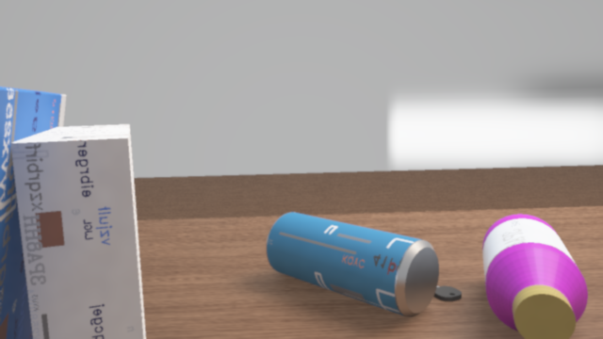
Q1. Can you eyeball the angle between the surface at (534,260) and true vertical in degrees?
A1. Roughly 58°.

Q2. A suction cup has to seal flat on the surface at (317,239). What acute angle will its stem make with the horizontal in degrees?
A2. Roughly 42°.

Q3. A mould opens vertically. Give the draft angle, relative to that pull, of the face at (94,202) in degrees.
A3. Roughly 0°.

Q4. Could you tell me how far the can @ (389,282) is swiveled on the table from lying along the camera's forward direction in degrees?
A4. Roughly 46°.

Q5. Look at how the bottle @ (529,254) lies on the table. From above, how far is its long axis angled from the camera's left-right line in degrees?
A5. Roughly 71°.

